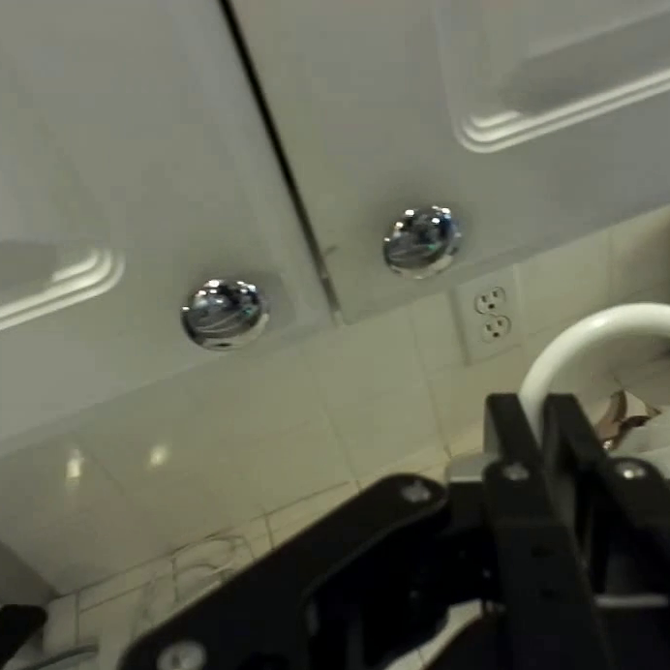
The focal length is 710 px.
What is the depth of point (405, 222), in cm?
26.0
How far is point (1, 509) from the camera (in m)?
0.70
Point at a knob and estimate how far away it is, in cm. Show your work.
Position in the image: (421, 242)
Opposite edges: (382, 242), (460, 242)
Apparent size = 460 - 382 = 78 px
Actual size ≈ 3.0 cm
Depth = focal length · actual size / apparent size = 710 · 3.0 / 78 = 27.3 cm
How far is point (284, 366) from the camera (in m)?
0.69
